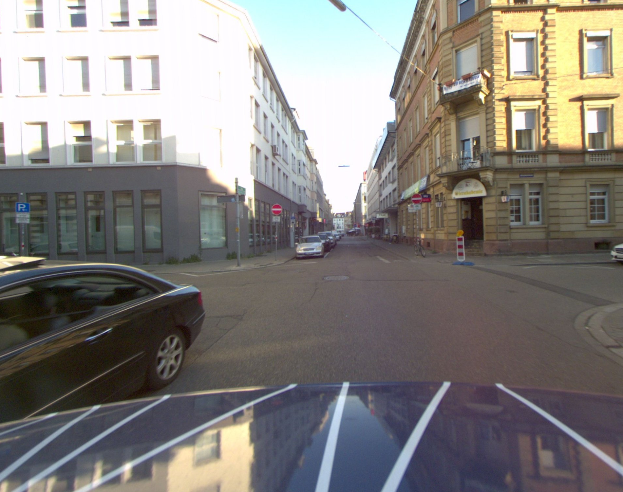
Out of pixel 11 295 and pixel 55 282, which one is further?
pixel 55 282

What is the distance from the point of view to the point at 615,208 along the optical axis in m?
13.3

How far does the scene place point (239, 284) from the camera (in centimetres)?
1000

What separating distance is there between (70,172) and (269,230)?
12.1 metres

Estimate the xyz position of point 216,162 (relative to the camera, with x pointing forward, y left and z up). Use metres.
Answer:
(17.65, 5.27, 4.80)

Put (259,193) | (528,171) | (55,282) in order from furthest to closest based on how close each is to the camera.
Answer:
(259,193), (528,171), (55,282)

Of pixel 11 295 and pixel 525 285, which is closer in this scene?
pixel 11 295

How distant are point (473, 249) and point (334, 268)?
27.0 feet

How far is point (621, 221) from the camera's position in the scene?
13345mm

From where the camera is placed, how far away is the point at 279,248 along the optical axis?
27404 mm

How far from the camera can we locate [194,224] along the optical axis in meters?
16.6

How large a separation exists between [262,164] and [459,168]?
1355 centimetres

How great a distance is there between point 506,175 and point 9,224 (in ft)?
75.3

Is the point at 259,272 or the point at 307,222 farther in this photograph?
the point at 307,222

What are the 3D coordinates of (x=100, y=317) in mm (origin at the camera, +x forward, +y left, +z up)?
(3370, 2118, -720)

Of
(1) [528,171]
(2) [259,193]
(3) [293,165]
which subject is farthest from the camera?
(3) [293,165]

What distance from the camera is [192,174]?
53.9 ft

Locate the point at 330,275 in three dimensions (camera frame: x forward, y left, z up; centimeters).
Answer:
(1077, -75, -105)

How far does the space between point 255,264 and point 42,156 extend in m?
12.2

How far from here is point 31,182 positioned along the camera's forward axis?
667 inches

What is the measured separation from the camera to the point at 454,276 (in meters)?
9.66

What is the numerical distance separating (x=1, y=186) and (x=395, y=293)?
2070 cm

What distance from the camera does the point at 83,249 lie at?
1683cm
